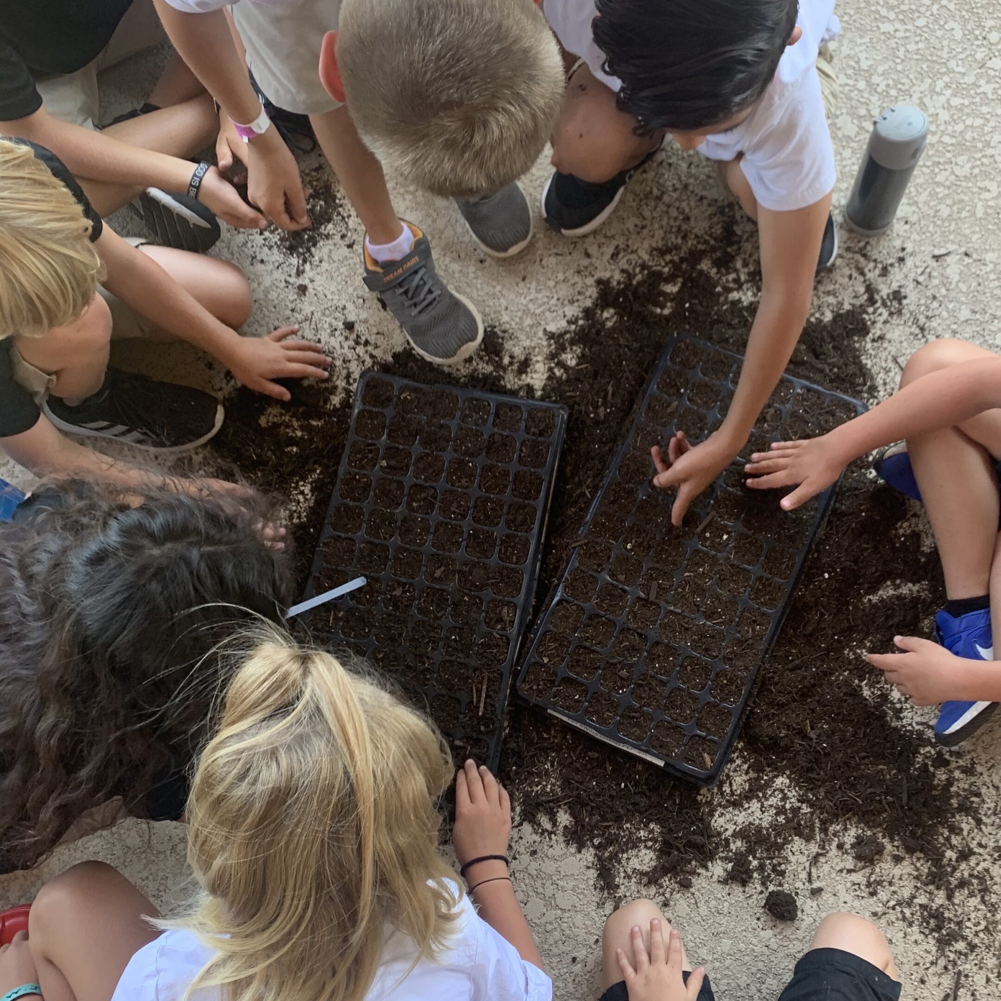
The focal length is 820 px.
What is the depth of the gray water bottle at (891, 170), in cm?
104.7
